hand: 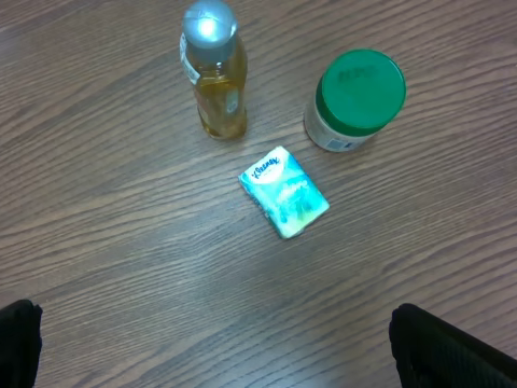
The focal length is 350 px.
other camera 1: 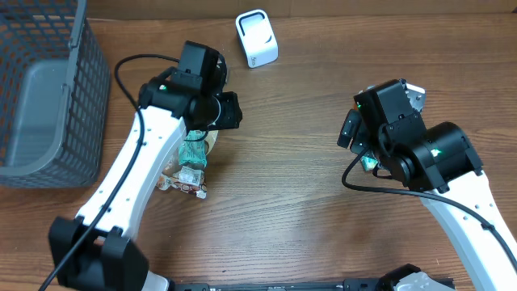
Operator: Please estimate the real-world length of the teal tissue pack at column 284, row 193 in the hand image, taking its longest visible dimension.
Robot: Estimated 7.4 cm.
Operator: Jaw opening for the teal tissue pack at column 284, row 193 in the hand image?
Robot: 5.1 cm wide.
